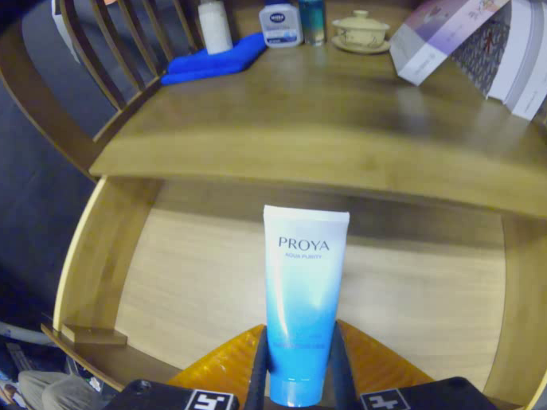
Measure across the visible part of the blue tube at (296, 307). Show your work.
Real span ≈ 3.4 cm
Opposite edges: (266, 305), (337, 311)
Span in the image = √((337 − 266)² + (311 − 305)²) = 71 px
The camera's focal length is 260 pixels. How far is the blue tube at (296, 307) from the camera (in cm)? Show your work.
Distance from the camera = focal length × real span / span in the image = 260 × 3.4 / 71 = 12.5 cm
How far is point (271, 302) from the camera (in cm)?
11.8
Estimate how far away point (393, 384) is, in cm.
7.0
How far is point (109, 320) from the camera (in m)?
0.233
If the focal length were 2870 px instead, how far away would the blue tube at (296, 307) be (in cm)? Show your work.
Distance from the camera = focal length × real span / span in the image = 2870 × 3.4 / 71 = 137.4 cm
